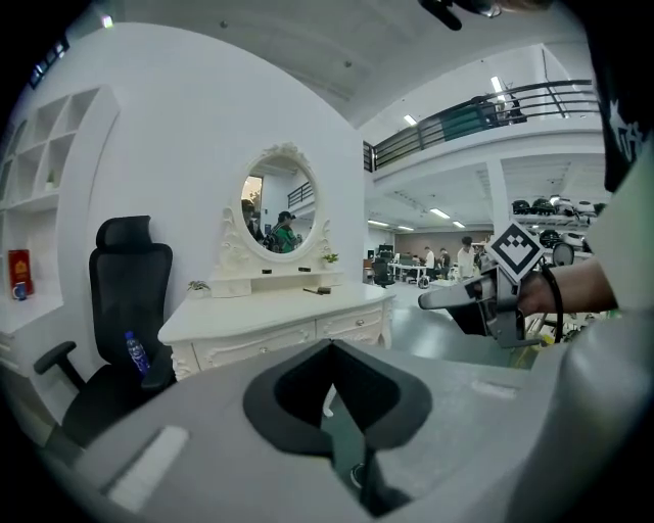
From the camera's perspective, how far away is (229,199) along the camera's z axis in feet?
2.21

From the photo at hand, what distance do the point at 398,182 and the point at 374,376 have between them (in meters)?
3.47

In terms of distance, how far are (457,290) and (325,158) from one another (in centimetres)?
111.2

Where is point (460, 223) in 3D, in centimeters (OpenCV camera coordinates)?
(444.6, -137.8, 419.0)

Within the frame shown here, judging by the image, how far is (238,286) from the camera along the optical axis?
62.2 centimetres

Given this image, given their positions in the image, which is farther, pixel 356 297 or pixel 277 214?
pixel 277 214

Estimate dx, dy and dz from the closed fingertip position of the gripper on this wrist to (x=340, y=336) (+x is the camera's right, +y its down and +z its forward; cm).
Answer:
(4.4, 25.1, 49.9)

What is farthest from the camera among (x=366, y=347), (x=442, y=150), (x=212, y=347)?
(x=442, y=150)

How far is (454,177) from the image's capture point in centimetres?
212.5

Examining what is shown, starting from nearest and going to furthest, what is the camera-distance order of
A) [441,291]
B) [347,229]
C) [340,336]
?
[441,291] < [340,336] < [347,229]

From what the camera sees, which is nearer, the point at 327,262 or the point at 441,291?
the point at 441,291

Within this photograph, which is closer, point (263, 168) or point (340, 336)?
point (340, 336)

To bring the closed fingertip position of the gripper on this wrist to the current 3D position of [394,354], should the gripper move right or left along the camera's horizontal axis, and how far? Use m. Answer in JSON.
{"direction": "right", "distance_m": 0.030}

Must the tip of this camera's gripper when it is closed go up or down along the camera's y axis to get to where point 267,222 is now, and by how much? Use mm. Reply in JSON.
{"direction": "up", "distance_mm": 286}

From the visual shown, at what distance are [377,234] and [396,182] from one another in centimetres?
210.5

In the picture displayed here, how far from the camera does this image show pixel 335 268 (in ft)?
3.17

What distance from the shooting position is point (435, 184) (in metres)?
2.63

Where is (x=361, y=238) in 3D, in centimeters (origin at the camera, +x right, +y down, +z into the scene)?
(26.5, -20.5, 122.0)

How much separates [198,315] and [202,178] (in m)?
0.66

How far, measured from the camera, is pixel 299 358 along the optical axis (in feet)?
0.26

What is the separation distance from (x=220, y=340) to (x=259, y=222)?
626mm

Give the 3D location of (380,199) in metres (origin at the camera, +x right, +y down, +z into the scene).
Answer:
(1.363, -1.679, 3.745)

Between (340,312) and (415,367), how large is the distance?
551 millimetres

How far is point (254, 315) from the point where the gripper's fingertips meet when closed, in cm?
45.7

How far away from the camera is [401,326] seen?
2093 mm

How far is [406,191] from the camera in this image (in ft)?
11.09

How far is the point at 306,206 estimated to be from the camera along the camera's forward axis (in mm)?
945
